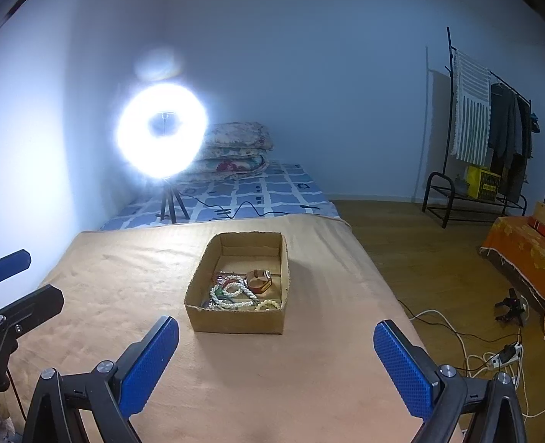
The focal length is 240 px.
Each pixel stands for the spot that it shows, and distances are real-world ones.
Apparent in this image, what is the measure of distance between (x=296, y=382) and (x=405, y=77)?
2242mm

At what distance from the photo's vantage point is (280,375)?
29.4cm

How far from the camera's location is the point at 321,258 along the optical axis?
0.581 m

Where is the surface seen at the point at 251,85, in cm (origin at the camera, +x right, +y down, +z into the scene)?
(-15.6, -102.2, 154.6)

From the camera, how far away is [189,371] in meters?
0.295

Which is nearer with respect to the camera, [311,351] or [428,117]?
[311,351]

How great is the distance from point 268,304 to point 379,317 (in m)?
0.218

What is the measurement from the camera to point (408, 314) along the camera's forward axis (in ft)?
2.591

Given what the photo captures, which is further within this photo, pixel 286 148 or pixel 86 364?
pixel 286 148

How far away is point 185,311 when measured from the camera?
415 mm

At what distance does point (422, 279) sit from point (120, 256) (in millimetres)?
1289

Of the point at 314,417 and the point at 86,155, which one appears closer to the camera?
the point at 314,417

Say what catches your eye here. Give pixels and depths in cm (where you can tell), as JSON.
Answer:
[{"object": "brown bangle", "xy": [259, 280]}, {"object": "tan blanket", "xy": [119, 274], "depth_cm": 51.8}, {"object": "open cardboard box", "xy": [234, 322], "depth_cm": 34.9}, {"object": "power strip", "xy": [496, 362]}]

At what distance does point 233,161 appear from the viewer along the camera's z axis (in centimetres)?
131.4

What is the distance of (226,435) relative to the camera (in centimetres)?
20.4

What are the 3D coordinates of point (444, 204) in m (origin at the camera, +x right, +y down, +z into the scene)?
(1.723, -0.231, 1.925)

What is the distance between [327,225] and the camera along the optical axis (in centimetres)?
75.5

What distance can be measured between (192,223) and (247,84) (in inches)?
50.74
